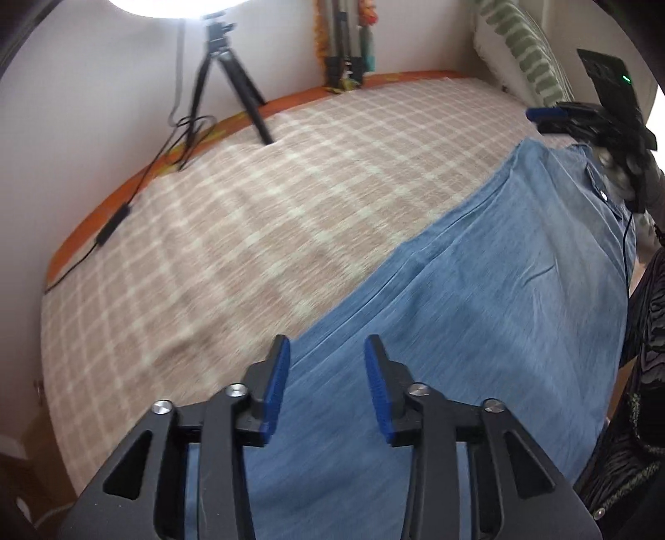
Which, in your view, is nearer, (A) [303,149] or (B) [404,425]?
(B) [404,425]

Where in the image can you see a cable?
(113, 224)

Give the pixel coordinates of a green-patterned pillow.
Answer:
(524, 53)

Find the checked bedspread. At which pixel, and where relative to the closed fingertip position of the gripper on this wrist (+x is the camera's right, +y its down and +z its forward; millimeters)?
[249,215], offset (-86, -101, 128)

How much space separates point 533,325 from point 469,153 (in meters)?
0.265

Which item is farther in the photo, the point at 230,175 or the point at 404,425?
the point at 230,175

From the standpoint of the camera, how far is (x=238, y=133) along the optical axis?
35.2cm

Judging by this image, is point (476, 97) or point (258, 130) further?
point (476, 97)

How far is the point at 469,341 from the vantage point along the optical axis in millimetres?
162

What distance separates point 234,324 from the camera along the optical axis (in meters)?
0.200

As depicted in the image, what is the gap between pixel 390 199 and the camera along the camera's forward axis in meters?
0.257

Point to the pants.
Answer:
(477, 299)

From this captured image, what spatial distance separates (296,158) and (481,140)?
1.002 feet

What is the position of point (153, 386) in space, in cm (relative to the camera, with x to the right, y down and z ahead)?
(-15.8, 9.8, 17.3)

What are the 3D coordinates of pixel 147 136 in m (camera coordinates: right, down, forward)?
(-0.288, -0.223, 0.278)

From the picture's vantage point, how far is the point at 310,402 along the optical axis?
5.55 inches

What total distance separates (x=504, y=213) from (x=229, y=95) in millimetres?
490

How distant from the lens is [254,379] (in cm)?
8.1

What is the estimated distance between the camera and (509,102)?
452 millimetres

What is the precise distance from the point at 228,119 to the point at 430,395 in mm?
523

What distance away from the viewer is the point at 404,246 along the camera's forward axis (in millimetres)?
215
